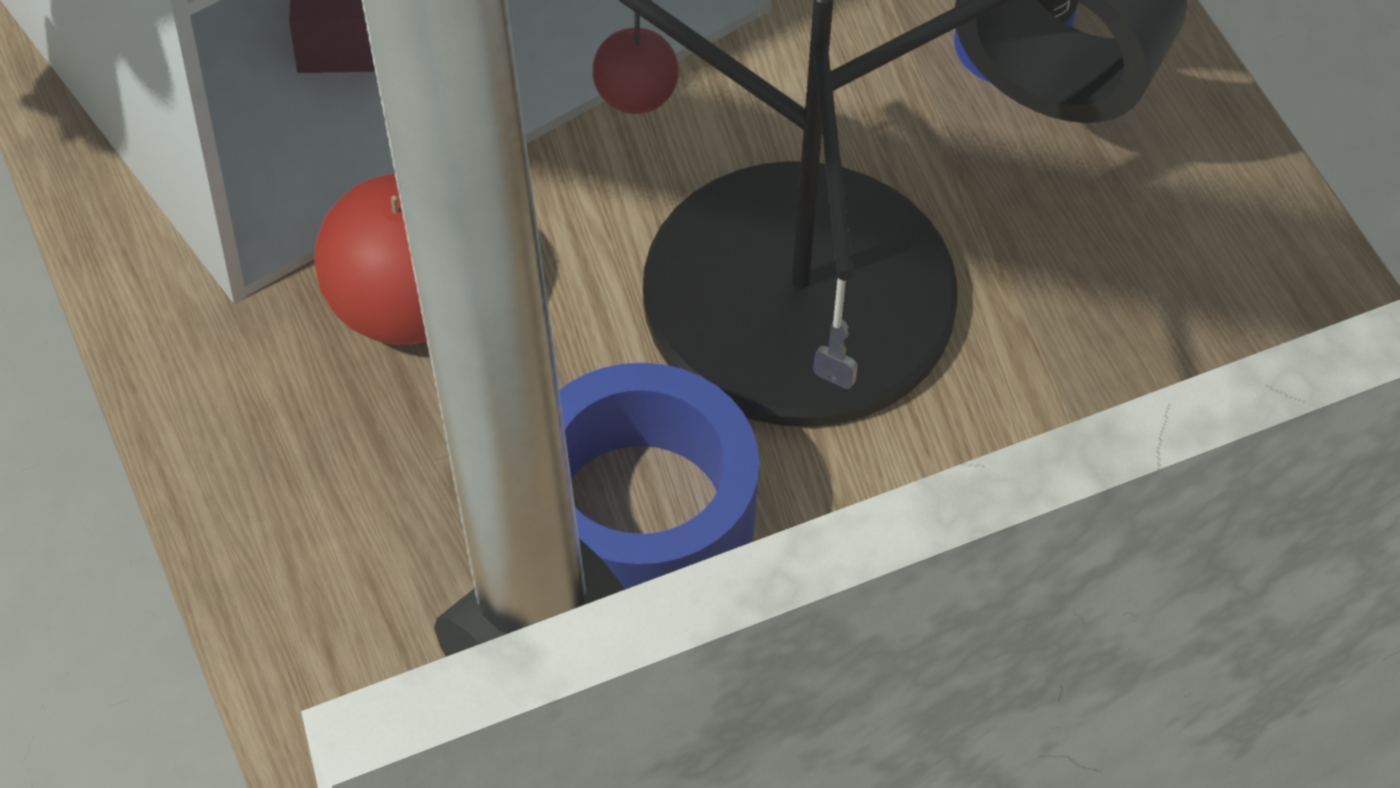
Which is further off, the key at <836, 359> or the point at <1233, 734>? The key at <836, 359>
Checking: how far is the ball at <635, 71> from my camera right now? 1.28 metres
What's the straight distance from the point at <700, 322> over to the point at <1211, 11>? 1.49 metres
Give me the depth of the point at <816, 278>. 1.36 metres
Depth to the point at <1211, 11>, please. 2.71 metres
